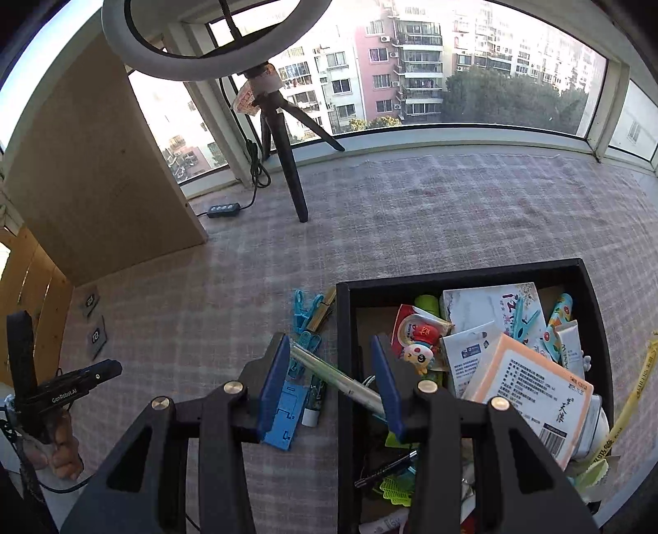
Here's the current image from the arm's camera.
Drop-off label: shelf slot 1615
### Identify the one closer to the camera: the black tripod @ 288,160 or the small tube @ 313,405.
small tube

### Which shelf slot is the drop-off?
The drop-off is shelf slot 1615.

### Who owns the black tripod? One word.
Unknown

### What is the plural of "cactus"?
The plural of "cactus" is "cacti" or "cactuses".

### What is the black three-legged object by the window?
A small tripod

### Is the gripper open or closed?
The gripper is open.

